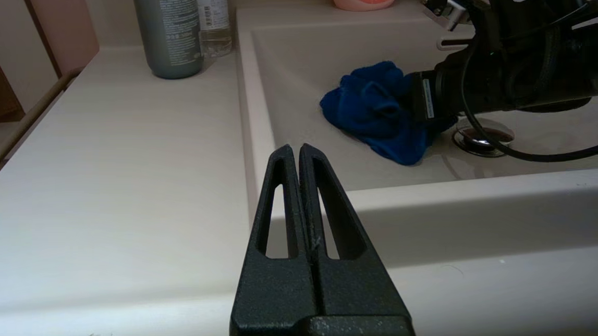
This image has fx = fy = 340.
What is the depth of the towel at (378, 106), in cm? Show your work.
Actual size ≈ 12.3 cm
Endpoints: (344, 75), (425, 149)
Size in the image = √((425 − 344)² + (149 − 75)²) = 110 px
Distance = focal length × actual size ÷ size in the image = 340 × 12.3 ÷ 110 = 38.0 cm
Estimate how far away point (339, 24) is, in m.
0.44
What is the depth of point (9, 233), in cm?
24.4
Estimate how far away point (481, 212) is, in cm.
19.4
